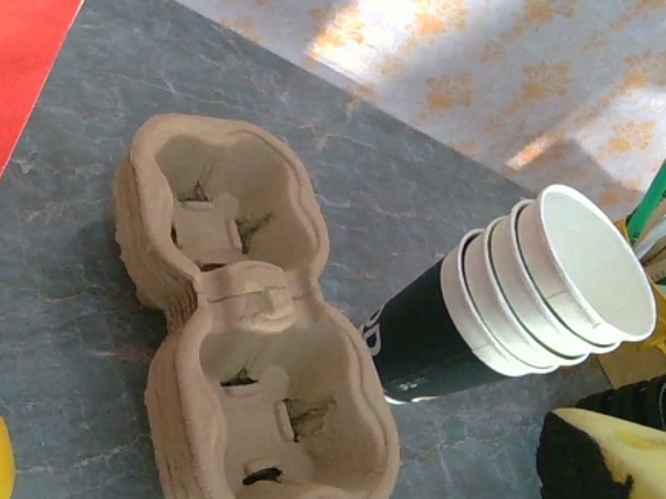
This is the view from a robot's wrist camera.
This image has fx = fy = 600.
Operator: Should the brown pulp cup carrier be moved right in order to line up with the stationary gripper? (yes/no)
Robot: Yes.
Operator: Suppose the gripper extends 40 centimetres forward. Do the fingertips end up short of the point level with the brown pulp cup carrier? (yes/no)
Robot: No.
